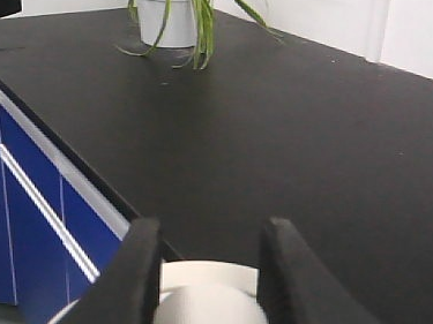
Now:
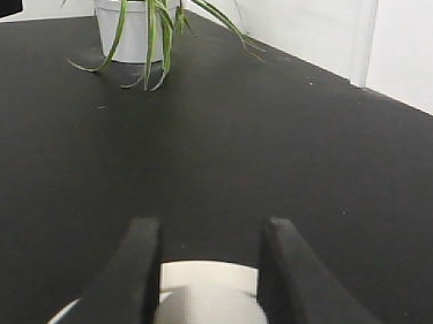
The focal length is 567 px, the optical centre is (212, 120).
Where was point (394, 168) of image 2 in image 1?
[428, 121]
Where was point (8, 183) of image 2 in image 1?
[125, 142]
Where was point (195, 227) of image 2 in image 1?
[293, 167]
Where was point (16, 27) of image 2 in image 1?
[49, 19]
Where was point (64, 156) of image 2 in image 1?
[158, 120]
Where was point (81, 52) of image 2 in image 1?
[122, 39]
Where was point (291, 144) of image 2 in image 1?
[339, 107]
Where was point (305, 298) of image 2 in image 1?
on the gripper
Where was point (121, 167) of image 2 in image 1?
[211, 127]
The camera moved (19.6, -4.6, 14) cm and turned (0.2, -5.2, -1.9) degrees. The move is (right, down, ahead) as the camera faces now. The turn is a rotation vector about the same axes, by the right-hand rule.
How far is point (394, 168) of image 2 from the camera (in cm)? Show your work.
Match in image 1: (428, 121)
Lens distortion: small
Corrected for the turn = (428, 121) rotated by (-0.2, 5.2, 1.9) degrees = (489, 131)
Disparity in x = 489 − 394 = 95 px
Pixels from centre = 489 − 212 = 277 px
Depth = (focal length × move right − pixels from centre × move ahead) / disparity = (567 × 19.6 − 277 × 14) / 95 = (11113.2 − 3878) / 95 = 7235.2 / 95 = 76.2 cm
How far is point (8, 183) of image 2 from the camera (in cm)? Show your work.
Match in image 1: (125, 142)
Lens distortion: small
Corrected for the turn = (125, 142) rotated by (-0.2, 5.2, 1.9) degrees = (176, 142)
Disparity in x = 176 − 8 = 168 px
Pixels from centre = 176 − 212 = -36 px
Depth = (focal length × move right − pixels from centre × move ahead) / disparity = (567 × 19.6 − (-36) × 14) / 168 = (11113.2 − (-504)) / 168 = 11617.2 / 168 = 69.2 cm
